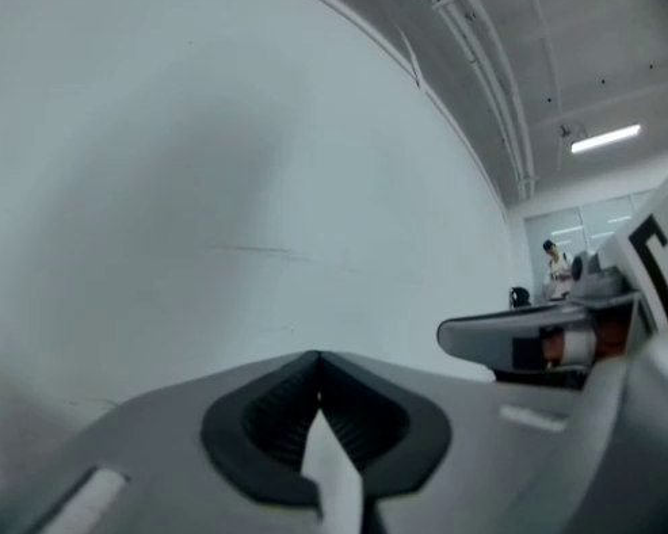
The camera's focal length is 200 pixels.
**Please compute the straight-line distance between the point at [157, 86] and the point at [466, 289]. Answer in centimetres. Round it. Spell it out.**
ninety-seven centimetres

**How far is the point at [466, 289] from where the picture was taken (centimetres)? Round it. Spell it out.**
seventy-two centimetres

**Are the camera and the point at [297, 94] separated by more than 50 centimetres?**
no

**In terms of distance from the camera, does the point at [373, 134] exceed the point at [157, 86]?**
yes

